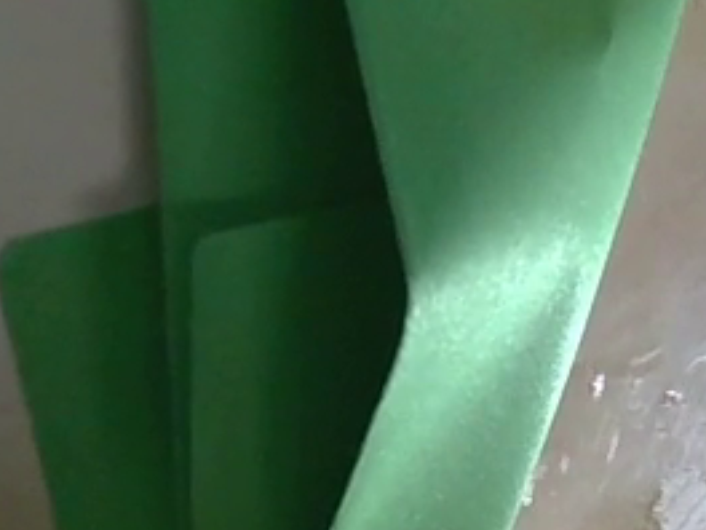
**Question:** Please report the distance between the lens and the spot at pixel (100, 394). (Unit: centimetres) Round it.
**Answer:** 7 cm

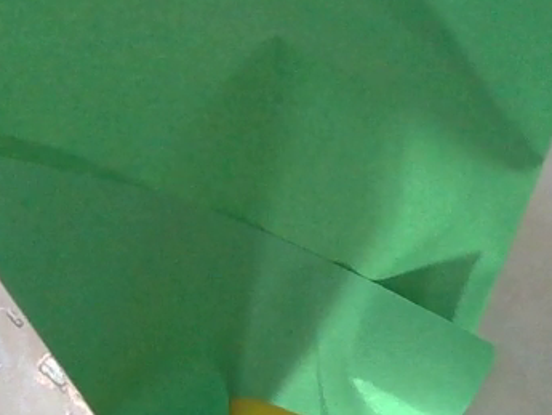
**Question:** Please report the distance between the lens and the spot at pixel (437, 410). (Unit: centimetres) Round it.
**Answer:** 11 cm

